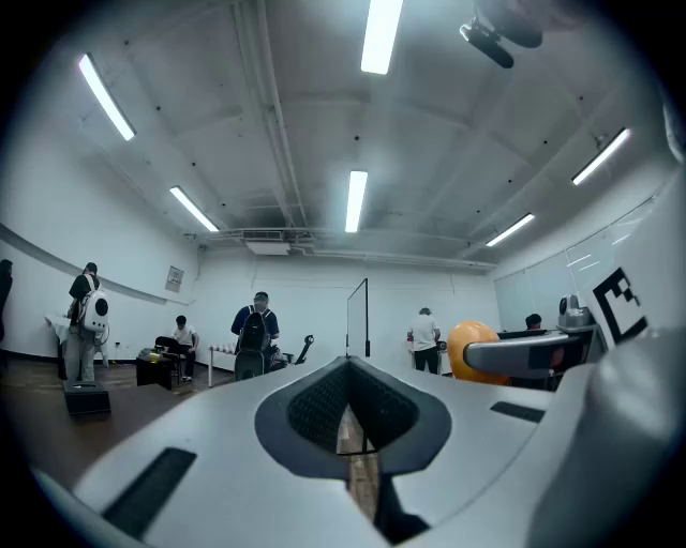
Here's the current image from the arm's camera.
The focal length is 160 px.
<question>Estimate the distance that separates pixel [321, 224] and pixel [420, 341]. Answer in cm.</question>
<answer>Roughly 335.7 centimetres</answer>
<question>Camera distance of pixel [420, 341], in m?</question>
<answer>Roughly 2.716 metres</answer>
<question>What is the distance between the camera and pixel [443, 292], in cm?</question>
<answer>Roughly 413.0 centimetres</answer>
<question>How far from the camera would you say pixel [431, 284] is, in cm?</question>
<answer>Roughly 416.5 centimetres</answer>
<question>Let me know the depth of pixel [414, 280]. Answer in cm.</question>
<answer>Roughly 414.3 centimetres</answer>
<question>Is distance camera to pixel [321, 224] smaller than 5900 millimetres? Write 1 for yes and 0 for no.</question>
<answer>1</answer>
